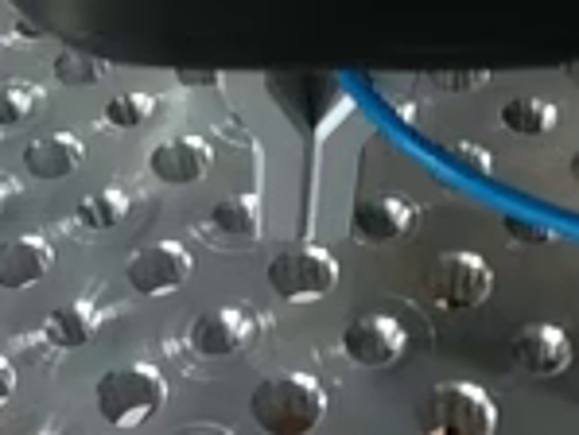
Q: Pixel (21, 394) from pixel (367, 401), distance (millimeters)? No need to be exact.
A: 44 millimetres
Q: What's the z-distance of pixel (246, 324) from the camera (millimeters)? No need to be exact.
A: 156 millimetres
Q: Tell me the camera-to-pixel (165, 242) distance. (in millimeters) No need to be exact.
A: 165 millimetres
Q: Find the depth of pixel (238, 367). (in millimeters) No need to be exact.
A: 152 millimetres
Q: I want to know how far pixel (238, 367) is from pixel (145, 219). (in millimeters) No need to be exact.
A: 29 millimetres
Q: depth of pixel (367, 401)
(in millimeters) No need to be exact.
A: 147 millimetres
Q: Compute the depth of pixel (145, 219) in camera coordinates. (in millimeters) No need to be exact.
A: 168 millimetres
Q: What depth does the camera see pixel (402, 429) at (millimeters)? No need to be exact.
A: 145 millimetres
